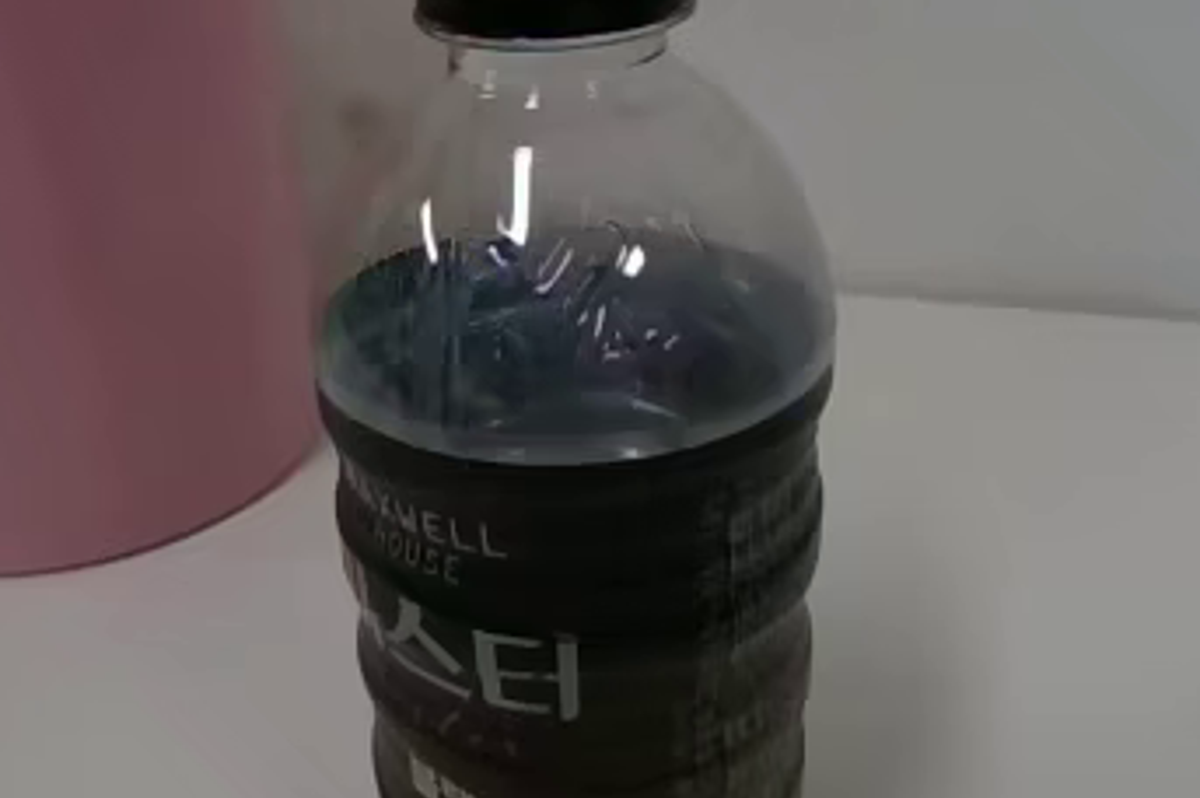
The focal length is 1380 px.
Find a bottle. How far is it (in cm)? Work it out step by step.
Position in the image: (575, 481)
Opposite edges: (327, 425), (820, 425)
Apparent size = 820 − 327 = 493 px
True size ≈ 6.2 cm
Distance from the camera = focal length × true size / apparent size = 1380 × 6.2 / 493 = 17.4 cm
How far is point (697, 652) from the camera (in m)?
0.17
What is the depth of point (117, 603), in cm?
33.1
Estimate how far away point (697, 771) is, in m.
0.19
